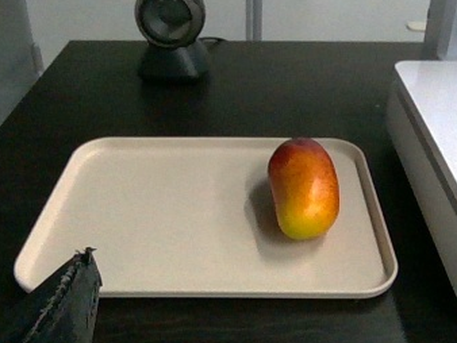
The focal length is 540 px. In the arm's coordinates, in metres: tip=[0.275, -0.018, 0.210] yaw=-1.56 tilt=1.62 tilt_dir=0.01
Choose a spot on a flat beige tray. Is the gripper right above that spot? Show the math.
Flat beige tray: pixel (160, 219)
Going straight down, the gripper lands: below the picture
Error right in the picture ≈ -0.095 m
Error up in the picture ≈ 0.325 m
Picture right, in the arm's axes = (cos(yaw), sin(yaw)) = (cos(-1.56), sin(-1.56)) = (0.011, -1.000)
Picture up, in the arm's axes = (-sin(yaw), cos(yaw)) = (1.000, 0.011)
Move = error right × picture right + error up × picture up = -0.095 × (0.011, -1.000) + 0.325 × (1.000, 0.011) = (0.324, 0.099) m
Goal = tip + move = (0.275, -0.018) + (0.324, 0.099) = (0.599, 0.081) m
Distance to move = √(0.324² + 0.099²) = 0.339 m
Lined up (within 0.02 m)? 0.339 ≥ 0.02, so no
